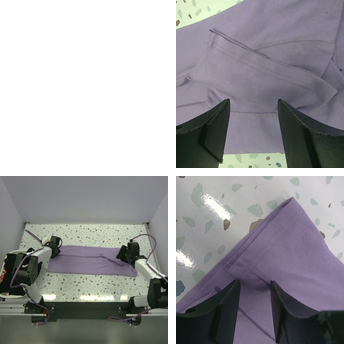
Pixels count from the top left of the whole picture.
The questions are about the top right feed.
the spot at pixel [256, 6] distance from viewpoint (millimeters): 188
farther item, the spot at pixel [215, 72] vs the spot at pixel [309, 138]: spot at pixel [215, 72]
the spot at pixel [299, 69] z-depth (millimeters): 188
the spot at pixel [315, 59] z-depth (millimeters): 188
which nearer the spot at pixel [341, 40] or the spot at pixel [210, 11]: spot at pixel [341, 40]
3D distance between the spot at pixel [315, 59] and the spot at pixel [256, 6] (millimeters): 107
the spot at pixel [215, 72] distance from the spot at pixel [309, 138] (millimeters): 180
